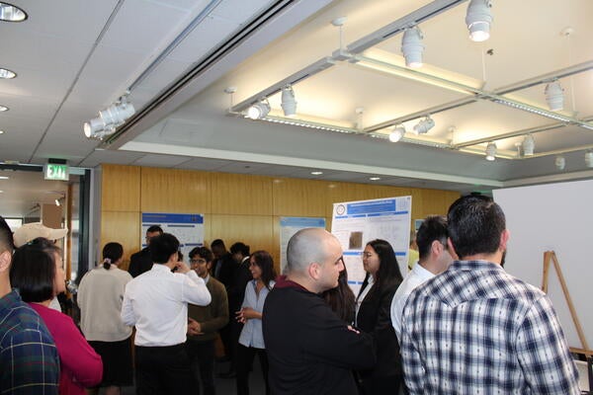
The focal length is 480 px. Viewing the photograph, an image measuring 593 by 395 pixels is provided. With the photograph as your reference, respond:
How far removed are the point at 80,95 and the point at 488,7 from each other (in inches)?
130

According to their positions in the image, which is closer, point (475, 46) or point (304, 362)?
point (304, 362)

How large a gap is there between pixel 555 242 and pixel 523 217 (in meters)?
0.36

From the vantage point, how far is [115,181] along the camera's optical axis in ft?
24.1

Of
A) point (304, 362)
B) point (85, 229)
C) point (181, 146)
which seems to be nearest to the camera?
point (304, 362)

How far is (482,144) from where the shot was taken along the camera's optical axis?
838 cm

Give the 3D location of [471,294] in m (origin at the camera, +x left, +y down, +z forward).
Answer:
(-0.57, 0.32, 1.57)

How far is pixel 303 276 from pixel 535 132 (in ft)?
20.6

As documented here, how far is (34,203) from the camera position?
1422 cm

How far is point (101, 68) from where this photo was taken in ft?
11.9

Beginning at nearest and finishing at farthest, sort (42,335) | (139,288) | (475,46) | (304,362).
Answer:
(42,335) → (304,362) → (139,288) → (475,46)

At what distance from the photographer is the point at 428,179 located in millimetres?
9625

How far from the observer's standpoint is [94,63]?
11.6 ft

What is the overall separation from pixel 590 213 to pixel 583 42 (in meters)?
1.79

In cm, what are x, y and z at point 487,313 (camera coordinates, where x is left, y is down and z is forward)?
(-60, 36, 151)

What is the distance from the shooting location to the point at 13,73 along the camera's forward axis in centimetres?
369

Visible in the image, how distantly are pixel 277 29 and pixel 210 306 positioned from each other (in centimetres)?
269

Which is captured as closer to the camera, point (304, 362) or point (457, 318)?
point (457, 318)

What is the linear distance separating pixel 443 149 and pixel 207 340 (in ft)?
18.7

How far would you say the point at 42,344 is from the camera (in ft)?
4.93

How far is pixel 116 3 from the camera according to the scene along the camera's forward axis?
8.96 feet

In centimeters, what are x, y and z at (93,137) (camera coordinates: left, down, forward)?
(201, -59, 479)

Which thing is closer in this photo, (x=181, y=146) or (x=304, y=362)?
(x=304, y=362)
